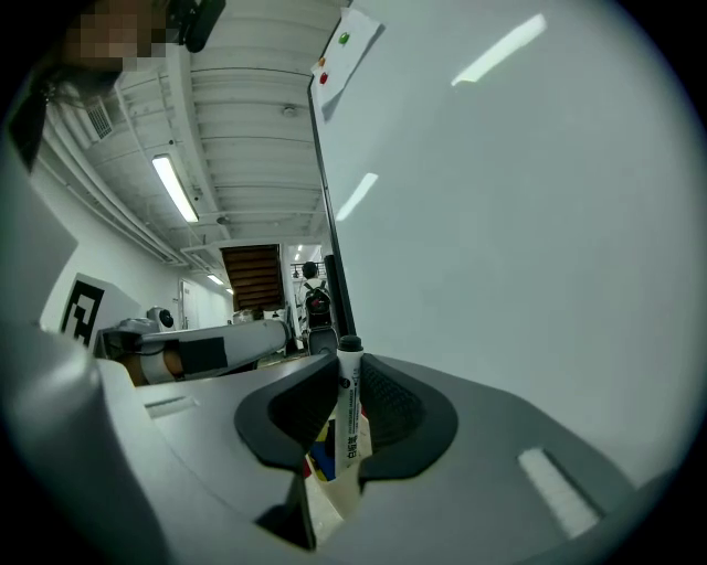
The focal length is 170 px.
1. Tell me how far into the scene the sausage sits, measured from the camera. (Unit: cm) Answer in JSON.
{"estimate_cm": null}
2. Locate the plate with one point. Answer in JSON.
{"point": null}
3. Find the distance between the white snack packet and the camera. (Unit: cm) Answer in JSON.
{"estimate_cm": null}
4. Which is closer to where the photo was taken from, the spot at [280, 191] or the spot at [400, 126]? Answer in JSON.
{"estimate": "spot at [400, 126]"}
